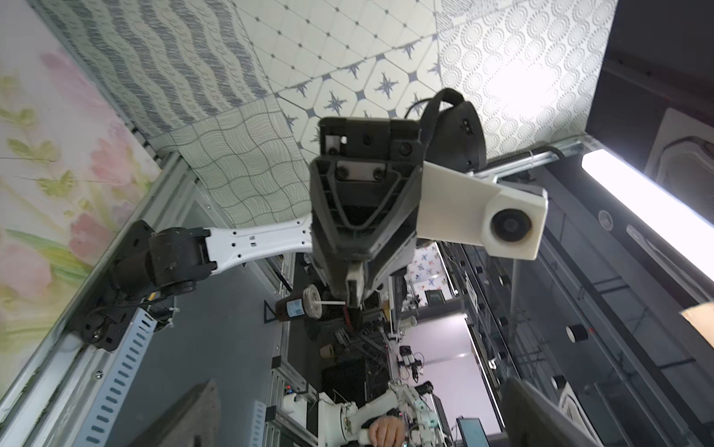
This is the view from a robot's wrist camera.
Point (372, 142) has a depth from the camera of 192 millimeters.
The camera sees point (484, 125) at a depth of 715 millimeters.
The 3D distance between point (543, 6) and point (189, 377) comes to 914 millimeters.
Point (543, 6) lies at roughly 568 millimeters from the camera.
From where the picture was taken, point (189, 377) is about 548 millimeters away.
Point (152, 28) appears at a camera distance of 554 millimeters.
